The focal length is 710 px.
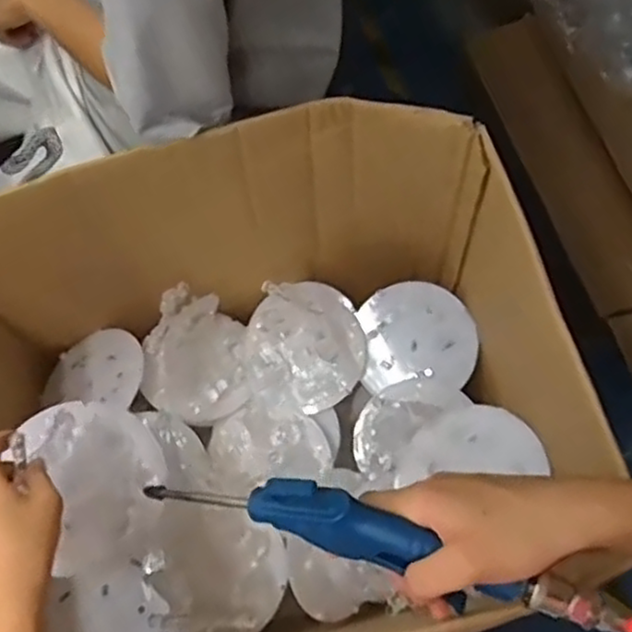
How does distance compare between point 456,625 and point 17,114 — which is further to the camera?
point 17,114

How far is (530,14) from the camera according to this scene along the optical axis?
1296 mm

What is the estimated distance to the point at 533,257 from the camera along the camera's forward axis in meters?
0.50

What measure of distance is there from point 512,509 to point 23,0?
614mm

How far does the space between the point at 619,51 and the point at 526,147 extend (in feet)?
0.92

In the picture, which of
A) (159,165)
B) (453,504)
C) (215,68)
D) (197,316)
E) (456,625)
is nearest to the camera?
(453,504)

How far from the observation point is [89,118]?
688 millimetres

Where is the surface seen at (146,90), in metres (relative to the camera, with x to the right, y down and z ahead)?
(-0.120, -0.159, 0.495)

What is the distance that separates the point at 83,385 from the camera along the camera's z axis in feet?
2.42

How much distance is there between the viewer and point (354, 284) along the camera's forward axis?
2.663 ft

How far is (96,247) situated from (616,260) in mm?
861

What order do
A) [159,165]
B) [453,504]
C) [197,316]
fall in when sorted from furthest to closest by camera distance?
[197,316]
[159,165]
[453,504]

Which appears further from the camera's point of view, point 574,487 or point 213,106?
point 213,106

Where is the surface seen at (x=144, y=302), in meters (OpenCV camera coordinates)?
(-0.180, -0.015, 0.747)

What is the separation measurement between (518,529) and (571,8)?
117.3cm

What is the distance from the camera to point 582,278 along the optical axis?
3.828ft

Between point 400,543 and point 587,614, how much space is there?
0.322 ft

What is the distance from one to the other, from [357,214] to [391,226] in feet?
0.13

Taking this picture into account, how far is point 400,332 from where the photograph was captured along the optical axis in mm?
758

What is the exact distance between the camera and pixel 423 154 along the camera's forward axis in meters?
0.59

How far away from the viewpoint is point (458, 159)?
58.3 cm

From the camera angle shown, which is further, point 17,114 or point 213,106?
point 17,114

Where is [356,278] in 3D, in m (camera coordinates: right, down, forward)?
(0.046, -0.044, 0.802)
